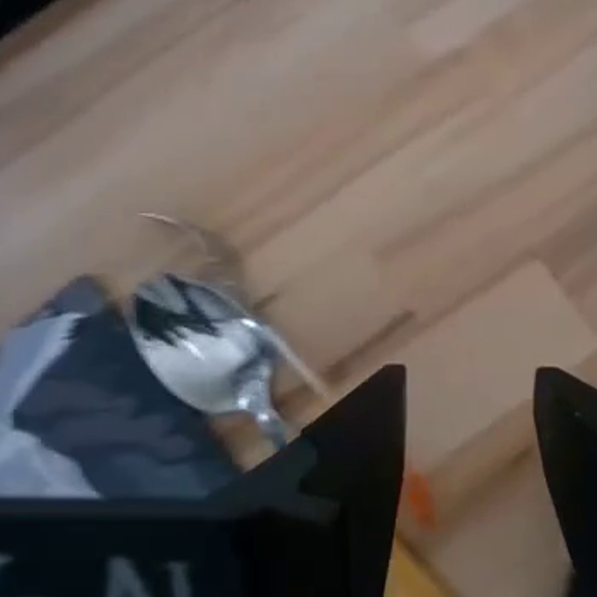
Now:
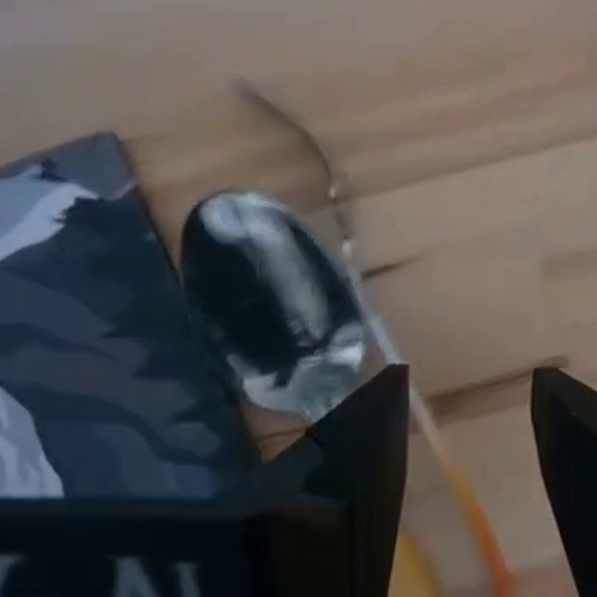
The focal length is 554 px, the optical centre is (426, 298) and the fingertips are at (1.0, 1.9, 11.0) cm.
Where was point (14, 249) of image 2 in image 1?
[45, 364]
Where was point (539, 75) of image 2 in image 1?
[337, 134]
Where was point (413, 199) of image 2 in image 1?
[277, 246]
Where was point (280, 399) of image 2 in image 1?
[224, 405]
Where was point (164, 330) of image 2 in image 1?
[142, 383]
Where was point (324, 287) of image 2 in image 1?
[233, 323]
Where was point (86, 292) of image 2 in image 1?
[91, 376]
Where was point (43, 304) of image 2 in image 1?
[69, 392]
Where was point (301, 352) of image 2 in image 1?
[229, 369]
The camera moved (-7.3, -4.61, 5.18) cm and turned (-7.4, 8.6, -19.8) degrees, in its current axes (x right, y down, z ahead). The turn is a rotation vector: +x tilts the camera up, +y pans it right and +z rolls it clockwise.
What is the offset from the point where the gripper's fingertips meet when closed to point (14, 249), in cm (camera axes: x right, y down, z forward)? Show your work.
Same point in image 1: (45, 364)
Lens distortion: small
Corrected for the turn = (45, 364) rotated by (7.4, -8.6, 19.8) degrees = (-83, 131)
Shift in y = 131 - 249 = -118 px
Pixels from centre = 131 - 298 = -167 px
Depth = (focal length · move down - pixels from centre · move ahead) / shift = (554 · (-4.61) - (-167) · 5.18) / (-118) = (-2553.94 - (-865.06)) / (-118) = -1688.88 / (-118) = 14.3 cm
Right of the camera = (x - centre x) · depth / focal length = (14 - 426) · 14.3 / 554 = -10.6 cm
Down from the camera = (y - centre y) · depth / focal length = (249 - 298) · 14.3 / 554 = -1.3 cm
From the fingertips = (right, down, depth) - fingertips = (-10.6, -1.3, 14.3) - (1.0, 1.9, 11.0) = (-11.6, -3.2, 3.3) cm
Is that point where the fingertips would close? no
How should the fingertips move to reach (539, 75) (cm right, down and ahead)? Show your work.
Same point in image 1: (337, 134)
Lens distortion: small
Corrected for the turn = (337, 134) rotated by (7.4, -8.6, 19.8) degrees = (323, 10)
Shift in x = 323 - 539 = -216 px
Pixels from centre = 323 - 426 = -103 px
Depth = (focal length · move right - pixels from centre · move ahead) / shift = (554 · (-7.3) - (-103) · 5.18) / (-216) = (-4044.2 - (-533.54)) / (-216) = -3510.66 / (-216) = 16.3 cm
Right of the camera = (x - centre x) · depth / focal length = (539 - 426) · 16.3 / 554 = 3.3 cm
Down from the camera = (y - centre y) · depth / focal length = (75 - 298) · 16.3 / 554 = -6.6 cm
From the fingertips = (right, down, depth) - fingertips = (3.3, -6.6, 16.3) - (1.0, 1.9, 11.0) = (2.3, -8.5, 5.3) cm
Is that point where the fingertips would close? no
